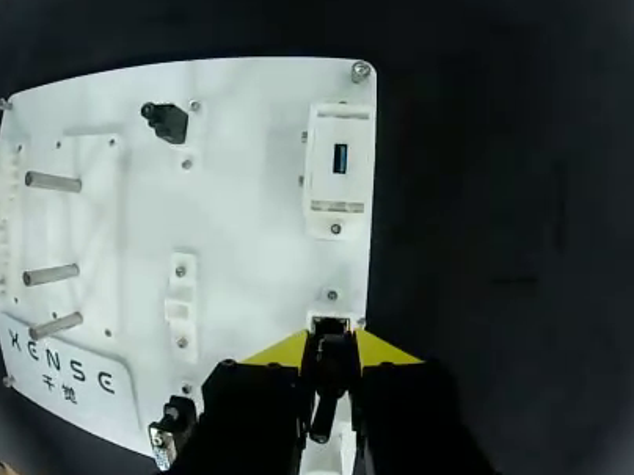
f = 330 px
distance camera to the point at (568, 104) (cm): 15.2
the point at (440, 347) distance from lens (cm): 16.6
line length the small socket at (331, 315) to the point at (168, 19) (cm): 20.3
blue port pixel: (338, 168)
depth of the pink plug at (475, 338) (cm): not in view
